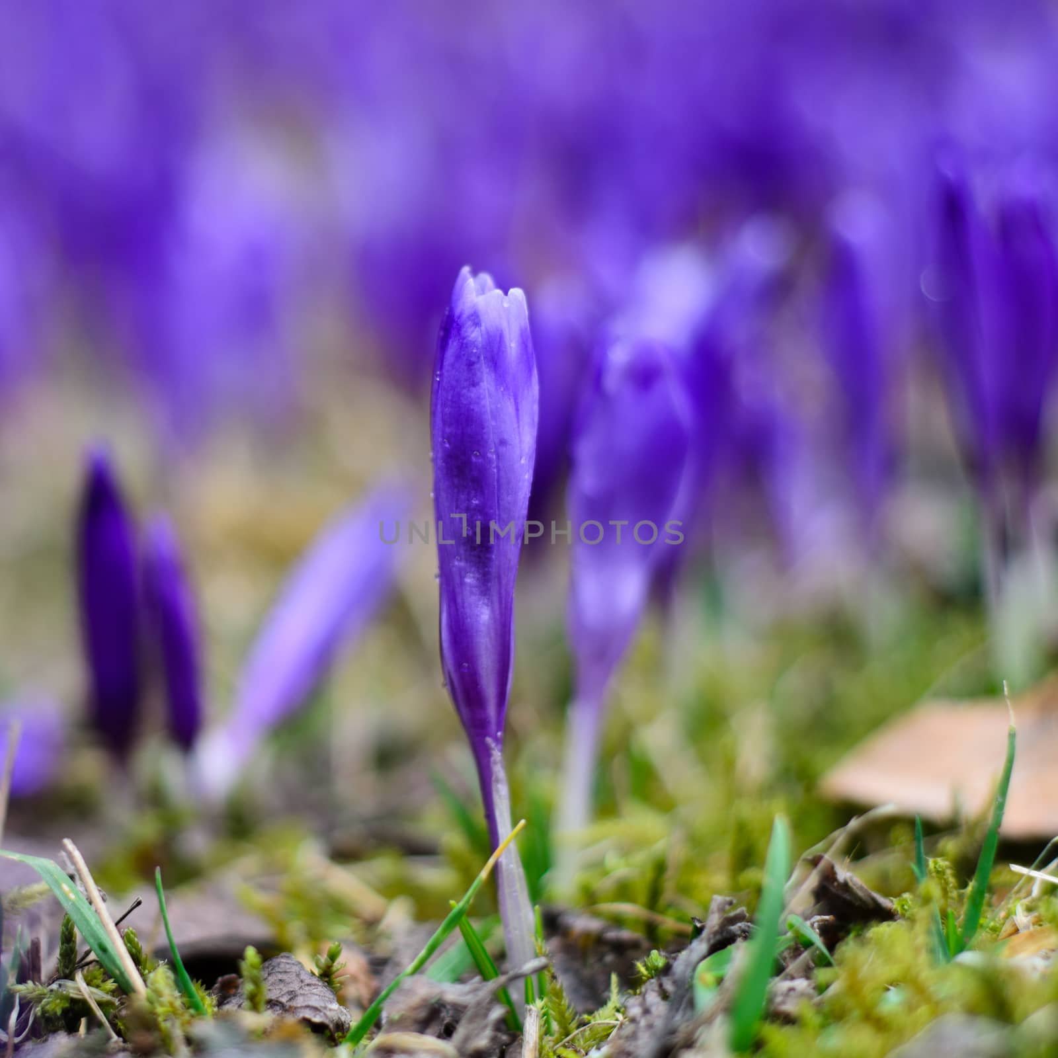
1. Looking at this photo, what's the depth of the flower stem at pixel x=507, y=861?
[A] 438 millimeters
[B] 102 millimeters
[C] 270 millimeters
[D] 166 millimeters
[D]
2. Check: the closed flower bud at pixel x=484, y=539 nearer than 80 millimeters to camera?
[A] Yes
[B] No
[B]
3. please estimate depth for the green grass blade at pixel x=989, y=848
[A] 159 millimeters
[B] 240 millimeters
[A]
4. distance from camera to point x=945, y=726?
[A] 26 millimeters
[B] 217 millimeters
[C] 106 millimeters
[D] 52 millimeters
[B]
